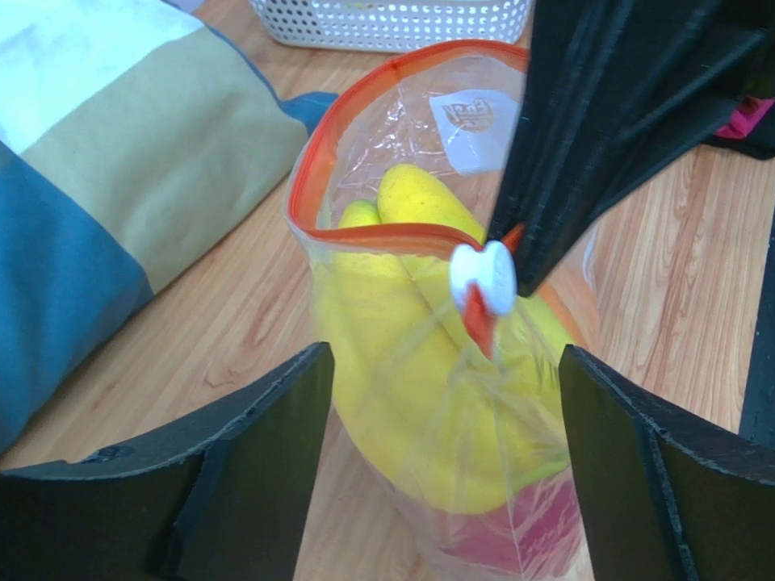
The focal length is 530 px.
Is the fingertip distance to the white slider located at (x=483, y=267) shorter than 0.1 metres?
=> yep
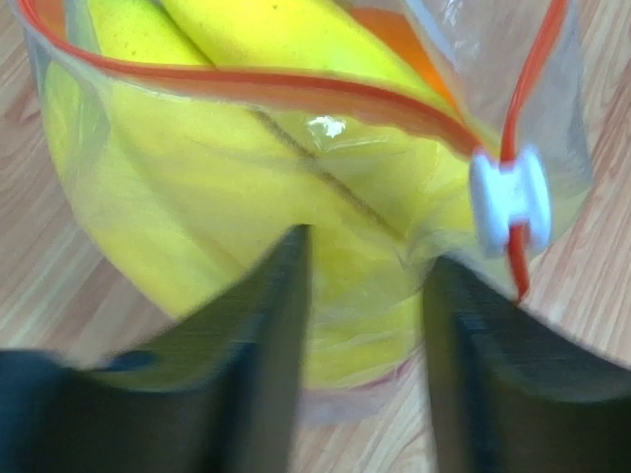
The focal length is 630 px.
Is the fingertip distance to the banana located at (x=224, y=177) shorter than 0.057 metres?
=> yep
